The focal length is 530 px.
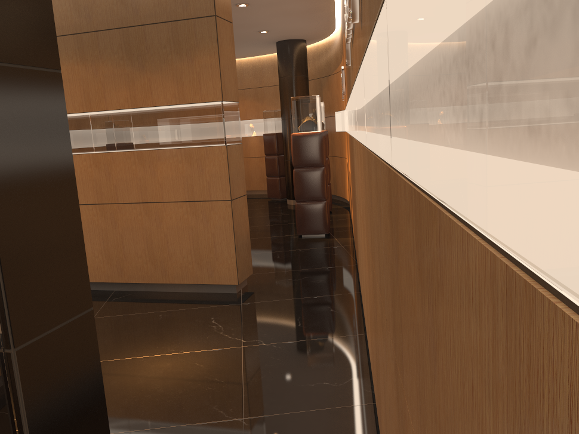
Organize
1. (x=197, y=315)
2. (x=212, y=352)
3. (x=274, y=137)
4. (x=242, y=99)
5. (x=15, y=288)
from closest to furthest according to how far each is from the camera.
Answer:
(x=15, y=288), (x=212, y=352), (x=197, y=315), (x=274, y=137), (x=242, y=99)

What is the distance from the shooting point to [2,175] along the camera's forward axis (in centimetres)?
163

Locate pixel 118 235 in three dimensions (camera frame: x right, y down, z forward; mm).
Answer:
(-1744, 189, 5418)

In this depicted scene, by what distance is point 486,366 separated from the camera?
0.47 metres

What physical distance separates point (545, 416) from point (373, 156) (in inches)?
66.1

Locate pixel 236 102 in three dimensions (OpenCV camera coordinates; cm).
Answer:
(-52, -111, 518)

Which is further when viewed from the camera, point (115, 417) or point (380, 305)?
point (115, 417)

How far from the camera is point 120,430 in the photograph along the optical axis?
9.50 feet

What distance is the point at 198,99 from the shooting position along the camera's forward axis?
4.92 m

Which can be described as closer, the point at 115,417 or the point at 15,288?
the point at 15,288

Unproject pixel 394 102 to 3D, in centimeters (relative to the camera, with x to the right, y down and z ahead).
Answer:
(24, -26, 119)

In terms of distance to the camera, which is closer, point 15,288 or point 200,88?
point 15,288

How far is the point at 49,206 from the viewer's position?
1818 millimetres

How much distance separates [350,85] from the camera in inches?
196

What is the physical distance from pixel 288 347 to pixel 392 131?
9.32ft

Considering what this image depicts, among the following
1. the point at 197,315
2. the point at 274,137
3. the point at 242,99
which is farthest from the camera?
the point at 242,99

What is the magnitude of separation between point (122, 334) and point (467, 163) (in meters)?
4.22

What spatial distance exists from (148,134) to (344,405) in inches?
130

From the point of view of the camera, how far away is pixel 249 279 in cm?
568

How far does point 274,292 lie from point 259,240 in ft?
8.45

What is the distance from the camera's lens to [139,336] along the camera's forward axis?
14.0 ft

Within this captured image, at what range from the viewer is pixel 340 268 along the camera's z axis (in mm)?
5883

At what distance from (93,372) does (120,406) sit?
1277 mm
